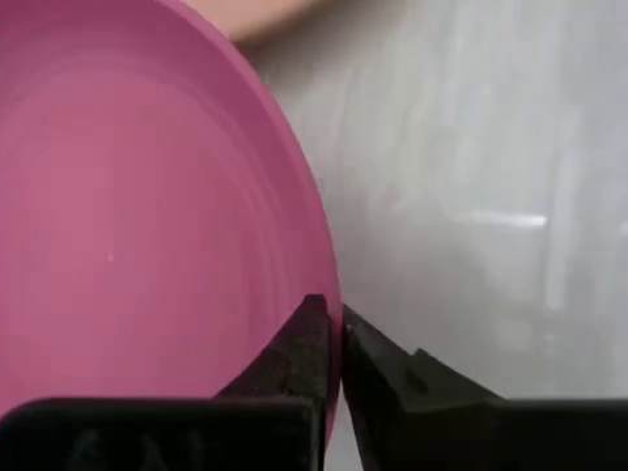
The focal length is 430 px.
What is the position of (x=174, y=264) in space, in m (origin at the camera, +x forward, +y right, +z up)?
(0.132, -0.044, -0.009)

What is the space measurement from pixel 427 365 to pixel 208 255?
0.08 m

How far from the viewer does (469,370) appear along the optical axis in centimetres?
15.5

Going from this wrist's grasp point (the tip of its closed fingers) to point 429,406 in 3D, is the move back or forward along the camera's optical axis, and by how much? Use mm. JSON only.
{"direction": "back", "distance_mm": 53}

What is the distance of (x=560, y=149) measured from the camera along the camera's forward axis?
6.13 inches

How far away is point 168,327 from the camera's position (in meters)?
0.13

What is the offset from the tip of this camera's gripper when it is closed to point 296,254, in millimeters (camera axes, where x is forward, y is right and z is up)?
(6, -7, 14)

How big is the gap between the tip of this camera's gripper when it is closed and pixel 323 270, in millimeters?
13

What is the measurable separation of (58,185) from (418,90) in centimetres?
14.1

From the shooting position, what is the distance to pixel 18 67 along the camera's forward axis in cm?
13.3

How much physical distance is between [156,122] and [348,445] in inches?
5.36

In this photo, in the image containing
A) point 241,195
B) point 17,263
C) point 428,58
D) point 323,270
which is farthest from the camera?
point 428,58

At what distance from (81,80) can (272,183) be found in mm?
75

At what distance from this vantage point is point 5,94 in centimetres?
13.8

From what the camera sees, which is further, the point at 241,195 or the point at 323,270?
the point at 241,195

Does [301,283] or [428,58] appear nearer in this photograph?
[301,283]

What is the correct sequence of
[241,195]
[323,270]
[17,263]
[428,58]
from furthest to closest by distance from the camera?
1. [428,58]
2. [17,263]
3. [241,195]
4. [323,270]

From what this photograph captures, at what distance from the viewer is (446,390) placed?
6.2cm

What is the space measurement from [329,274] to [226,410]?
65 mm

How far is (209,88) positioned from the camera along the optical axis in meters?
0.12

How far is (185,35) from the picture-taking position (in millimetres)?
113

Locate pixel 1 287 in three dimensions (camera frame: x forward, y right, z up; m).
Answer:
(0.150, -0.118, -0.020)

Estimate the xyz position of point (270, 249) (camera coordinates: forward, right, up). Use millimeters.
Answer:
(120, -13, -4)

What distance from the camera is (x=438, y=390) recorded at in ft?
0.20

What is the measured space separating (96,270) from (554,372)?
0.522ft

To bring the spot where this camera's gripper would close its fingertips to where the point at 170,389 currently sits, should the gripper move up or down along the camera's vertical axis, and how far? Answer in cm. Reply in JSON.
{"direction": "down", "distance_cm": 3.1}

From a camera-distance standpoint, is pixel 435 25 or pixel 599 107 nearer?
pixel 599 107
